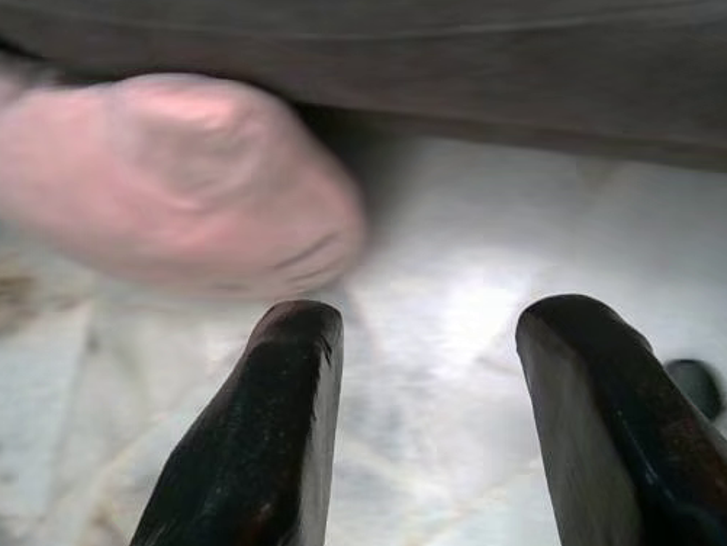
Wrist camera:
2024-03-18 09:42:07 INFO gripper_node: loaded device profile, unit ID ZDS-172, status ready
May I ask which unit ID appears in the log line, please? The unit ID in the log line is ZDS-172.
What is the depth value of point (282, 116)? Roughly 439 mm
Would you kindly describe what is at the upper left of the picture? It is a blurred, rounded pink item, possibly made of fabric, with a few dark lines near its right end.
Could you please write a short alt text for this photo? A blurry view between two dark gripper fingers shows a pink item and a pale floor beneath a dark grey surface.
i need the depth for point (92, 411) Roughly 830 mm
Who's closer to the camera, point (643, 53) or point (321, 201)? Point (643, 53)
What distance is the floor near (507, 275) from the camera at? Roughly 634 mm
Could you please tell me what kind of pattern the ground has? It has a mottled, marble-like pattern of white and grey with some brownish patches.
